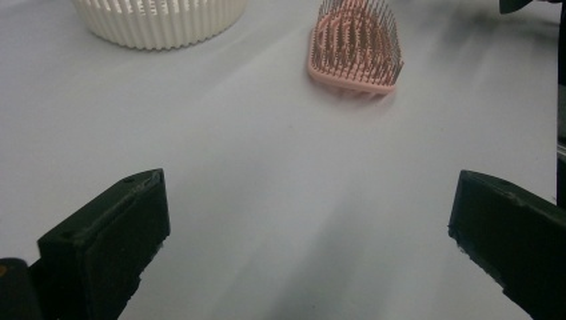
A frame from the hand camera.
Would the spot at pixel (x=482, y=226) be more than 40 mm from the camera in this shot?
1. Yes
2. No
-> 1
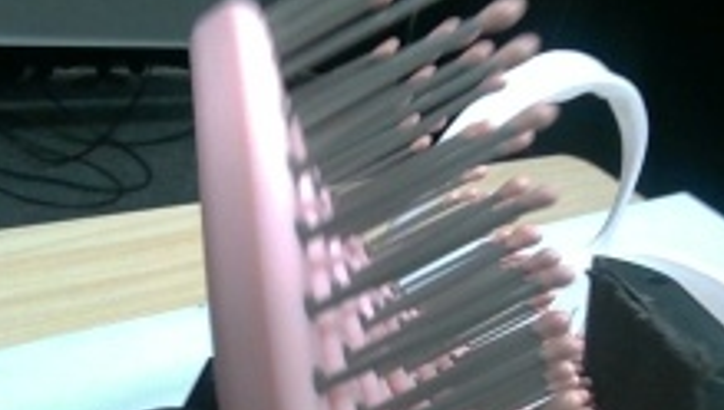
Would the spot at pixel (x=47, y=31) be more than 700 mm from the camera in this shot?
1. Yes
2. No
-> 1
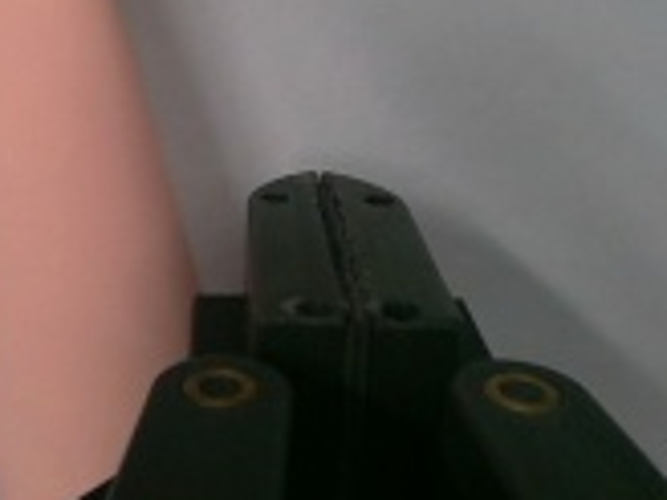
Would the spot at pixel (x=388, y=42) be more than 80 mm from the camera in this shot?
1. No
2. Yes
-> 2
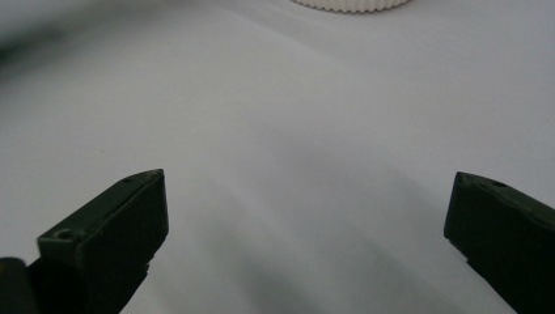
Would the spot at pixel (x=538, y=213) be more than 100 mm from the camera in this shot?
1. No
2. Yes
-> 1
